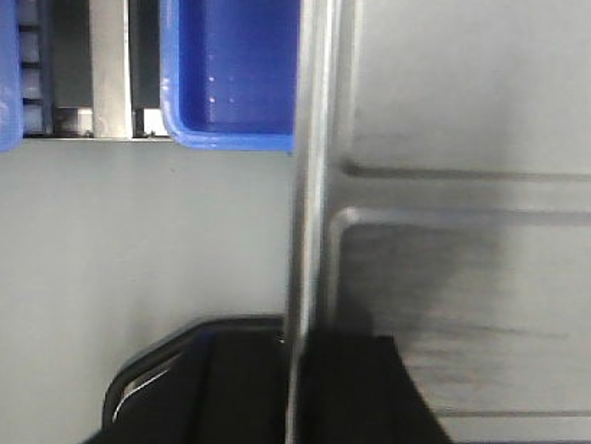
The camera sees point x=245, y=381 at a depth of 10 cm.
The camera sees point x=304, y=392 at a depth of 10 cm.
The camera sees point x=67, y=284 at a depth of 93 cm.
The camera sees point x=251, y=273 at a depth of 101 cm.
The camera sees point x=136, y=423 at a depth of 9 cm.
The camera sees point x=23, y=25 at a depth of 64 cm.
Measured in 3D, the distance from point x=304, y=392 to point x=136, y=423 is 3 cm.
